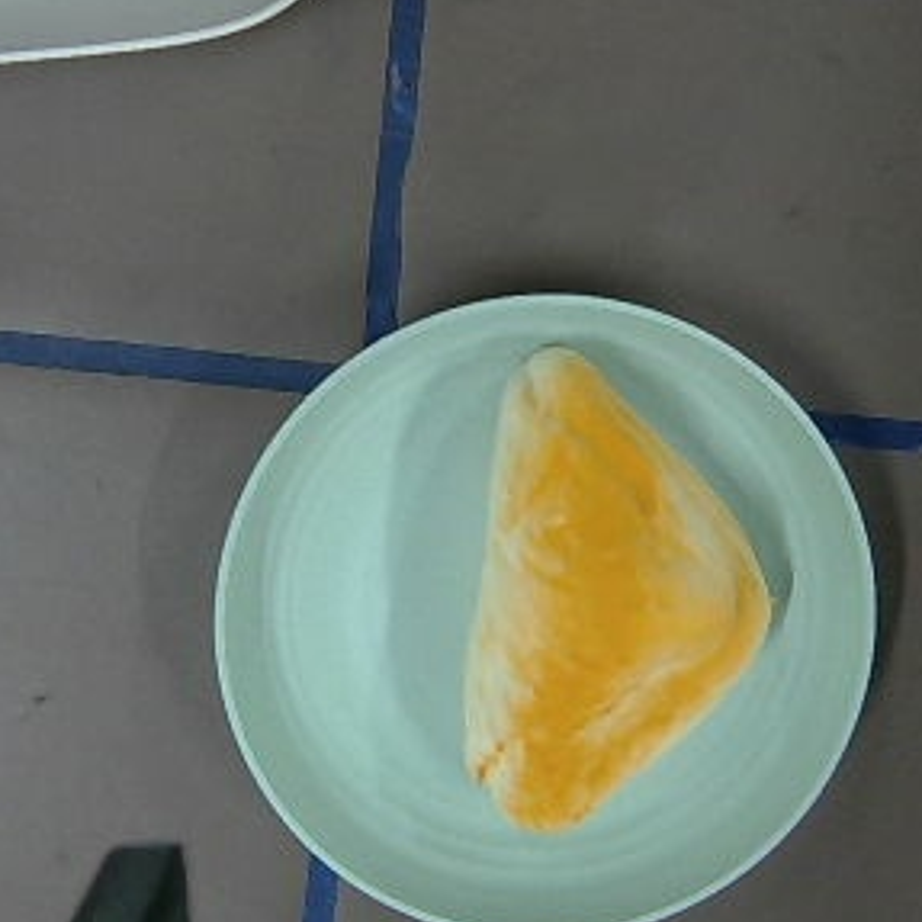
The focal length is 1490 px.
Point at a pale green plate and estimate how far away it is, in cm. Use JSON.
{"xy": [348, 573], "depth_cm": 46.0}
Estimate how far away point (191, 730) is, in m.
0.469
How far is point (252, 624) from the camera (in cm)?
45.1
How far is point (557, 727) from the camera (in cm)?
43.4
